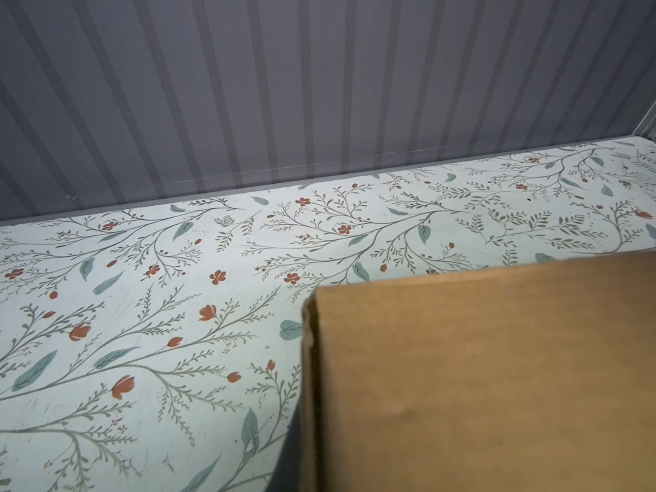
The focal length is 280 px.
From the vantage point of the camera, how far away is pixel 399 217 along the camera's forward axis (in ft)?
1.11

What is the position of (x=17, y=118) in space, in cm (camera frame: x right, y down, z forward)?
(-36.2, -13.9, 31.1)

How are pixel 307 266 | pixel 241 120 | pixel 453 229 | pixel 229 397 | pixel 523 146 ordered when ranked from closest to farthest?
1. pixel 229 397
2. pixel 307 266
3. pixel 453 229
4. pixel 241 120
5. pixel 523 146

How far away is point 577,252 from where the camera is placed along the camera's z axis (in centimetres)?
29.6

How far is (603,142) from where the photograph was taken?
18.95 inches

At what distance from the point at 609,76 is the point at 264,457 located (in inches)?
27.20

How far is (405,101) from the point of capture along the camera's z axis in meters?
0.41

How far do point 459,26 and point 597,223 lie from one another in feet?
0.93

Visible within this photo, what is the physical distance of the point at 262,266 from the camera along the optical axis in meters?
0.28

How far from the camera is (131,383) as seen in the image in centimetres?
20.0

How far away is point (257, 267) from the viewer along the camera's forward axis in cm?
28.2

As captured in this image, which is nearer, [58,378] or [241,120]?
[58,378]

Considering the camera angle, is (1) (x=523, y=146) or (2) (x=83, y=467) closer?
(2) (x=83, y=467)

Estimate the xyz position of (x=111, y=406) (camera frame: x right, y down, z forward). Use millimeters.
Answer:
(-151, 105, 188)

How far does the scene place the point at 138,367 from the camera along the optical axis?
8.18 inches

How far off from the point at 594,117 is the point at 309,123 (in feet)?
1.70

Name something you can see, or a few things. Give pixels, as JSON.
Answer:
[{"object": "upright cardboard wall", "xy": [502, 374]}]

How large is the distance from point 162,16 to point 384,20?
9.94 inches
